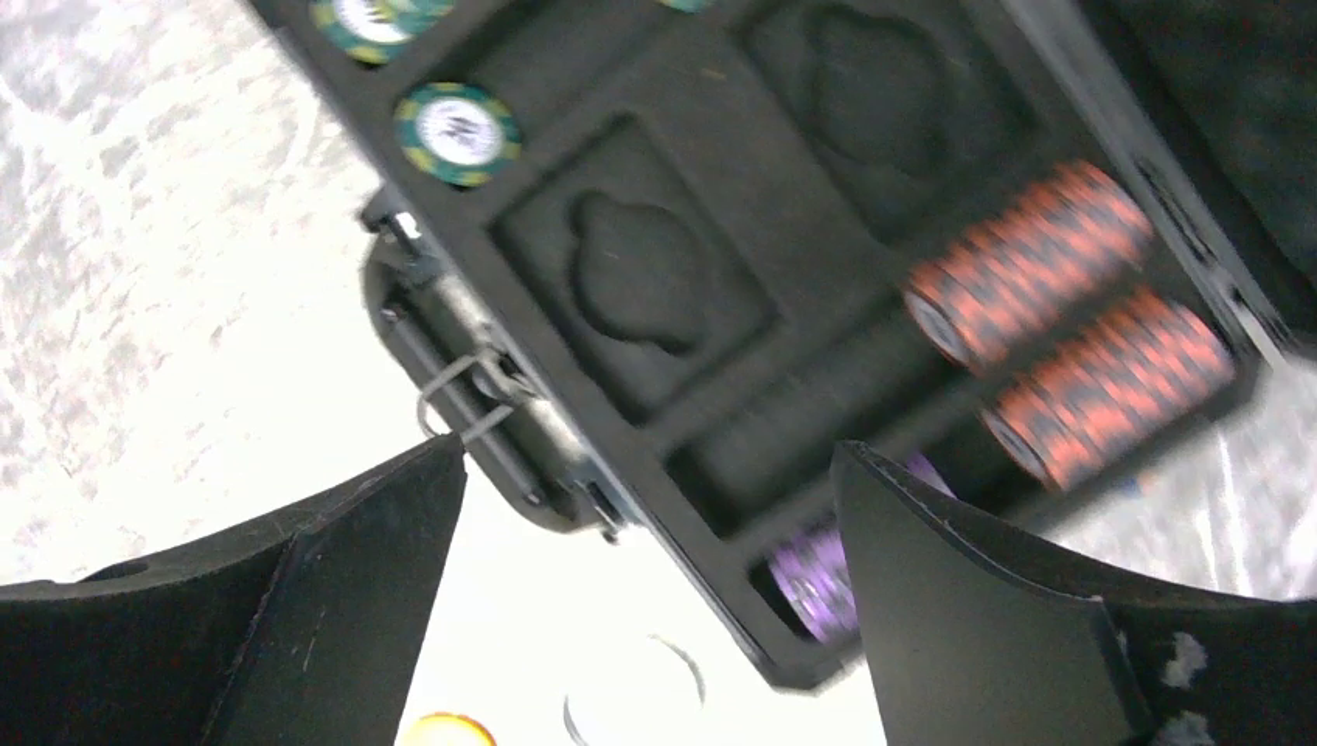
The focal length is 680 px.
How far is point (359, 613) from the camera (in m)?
0.10
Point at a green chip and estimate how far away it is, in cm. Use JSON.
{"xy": [458, 135], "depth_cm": 23.4}
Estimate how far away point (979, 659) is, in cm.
7.9
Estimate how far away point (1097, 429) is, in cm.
21.8
